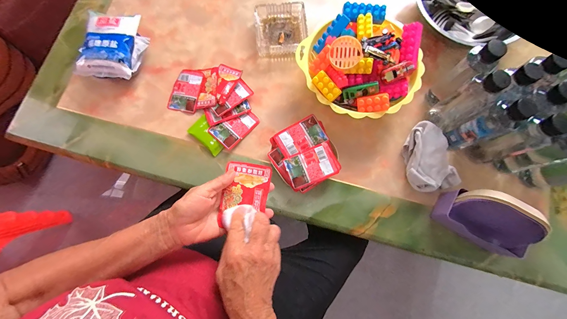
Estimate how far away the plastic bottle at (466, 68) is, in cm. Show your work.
Edges: (426, 97), (506, 44)
Actual span ~ 18.9 cm
Span in pixels = sqrt((506 - 426)**2 + (97 - 44)**2) = 96 px
Focal length ~ 250 px
Distance = focal length * actual span / span in pixels = 250 * 18.9 / 96 = 49.2 cm
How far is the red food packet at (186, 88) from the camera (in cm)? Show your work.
Edges: (190, 69), (179, 111)
Actual span ~ 10.0 cm
Span in pixels = sqrt((190 - 179)**2 + (111 - 69)**2) = 43 px
Distance = focal length * actual span / span in pixels = 250 * 10.0 / 43 = 58.1 cm
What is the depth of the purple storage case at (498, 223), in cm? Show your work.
Edges: (441, 193), (537, 243)
Actual span ~ 18.9 cm
Span in pixels = sqrt((537 - 441)**2 + (243 - 193)**2) = 108 px
Distance = focal length * actual span / span in pixels = 250 * 18.9 / 108 = 43.8 cm
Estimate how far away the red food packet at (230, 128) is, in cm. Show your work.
Edges: (217, 141), (251, 111)
Actual span ~ 9.9 cm
Span in pixels = sqrt((251 - 217)**2 + (141 - 111)**2) = 45 px
Distance = focal length * actual span / span in pixels = 250 * 9.9 / 45 = 55.0 cm
